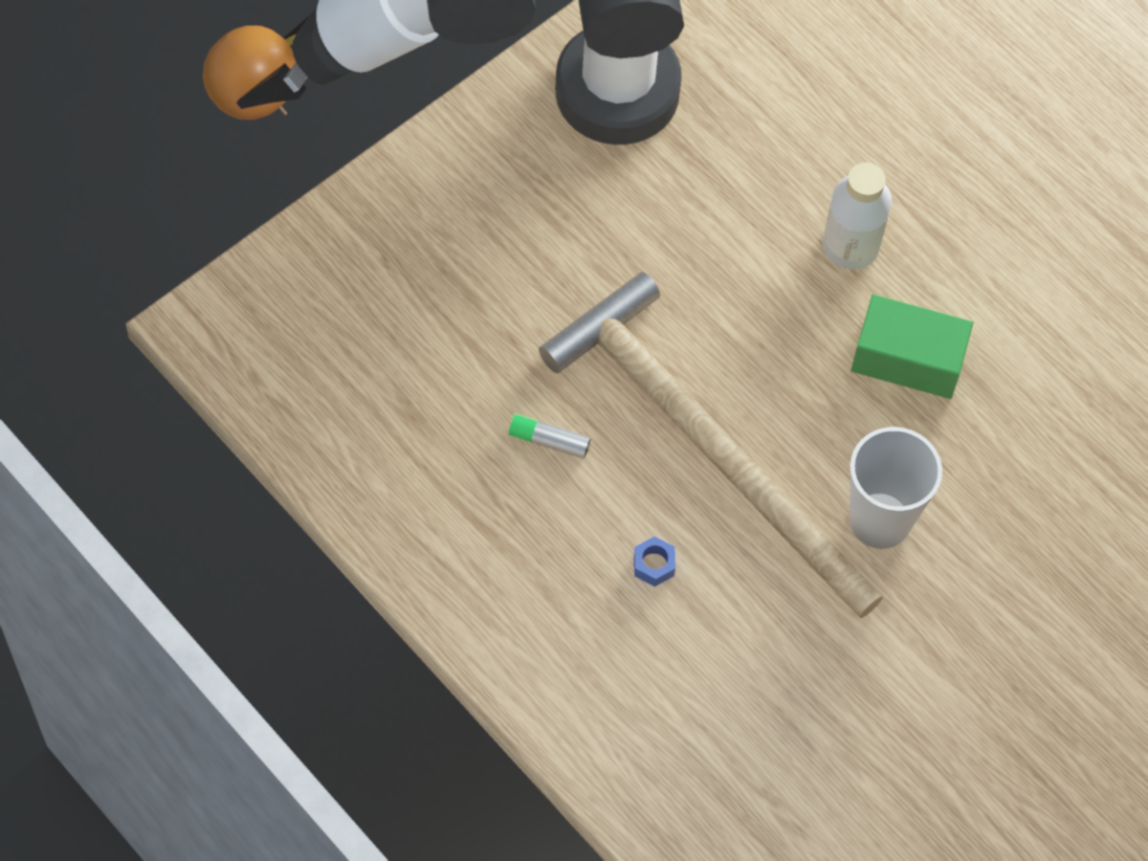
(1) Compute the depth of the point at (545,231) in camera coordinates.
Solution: Approximately 2.48 metres.
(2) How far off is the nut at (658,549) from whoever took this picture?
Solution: That's 2.34 metres.
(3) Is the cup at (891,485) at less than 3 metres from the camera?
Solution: yes
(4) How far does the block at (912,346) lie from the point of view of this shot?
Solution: Close to 2.39 metres.
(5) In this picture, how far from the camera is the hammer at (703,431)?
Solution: 2.37 metres from the camera.
